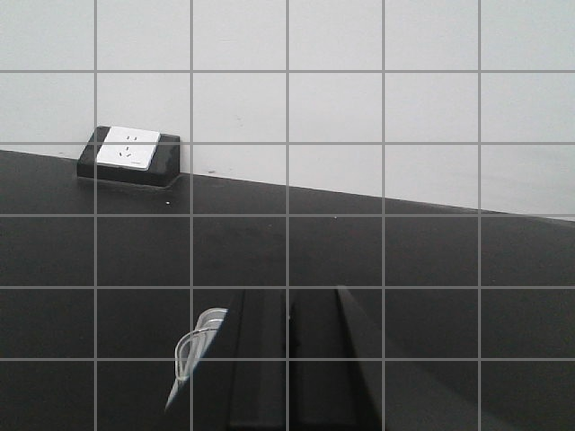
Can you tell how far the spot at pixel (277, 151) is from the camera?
The depth is 80.4 cm.
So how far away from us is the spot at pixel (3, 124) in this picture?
That's 80.8 cm.
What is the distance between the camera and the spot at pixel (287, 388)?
It's 7.9 cm away.
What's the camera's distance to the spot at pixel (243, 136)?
Somewhere near 79.8 cm.
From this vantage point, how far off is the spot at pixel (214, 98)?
The spot at pixel (214, 98) sits about 77.8 cm away.
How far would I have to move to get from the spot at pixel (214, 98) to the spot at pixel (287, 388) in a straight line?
I'd say 74.2 cm.
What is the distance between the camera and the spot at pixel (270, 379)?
It's 7.9 cm away.
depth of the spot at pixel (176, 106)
Approximately 78.5 cm.
